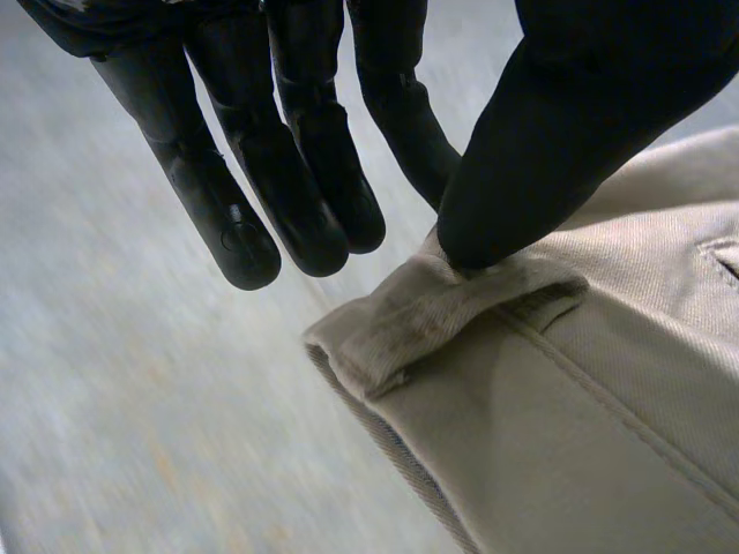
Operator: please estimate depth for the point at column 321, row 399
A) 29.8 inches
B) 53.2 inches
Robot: A
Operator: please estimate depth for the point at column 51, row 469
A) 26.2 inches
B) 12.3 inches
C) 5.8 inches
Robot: A
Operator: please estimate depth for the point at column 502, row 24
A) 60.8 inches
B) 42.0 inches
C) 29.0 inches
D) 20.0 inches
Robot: B
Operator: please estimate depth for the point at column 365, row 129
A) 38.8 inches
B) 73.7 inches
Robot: A
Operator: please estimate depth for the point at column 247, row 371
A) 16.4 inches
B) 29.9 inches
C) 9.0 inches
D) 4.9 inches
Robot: B
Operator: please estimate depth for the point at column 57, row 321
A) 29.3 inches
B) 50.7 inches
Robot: A
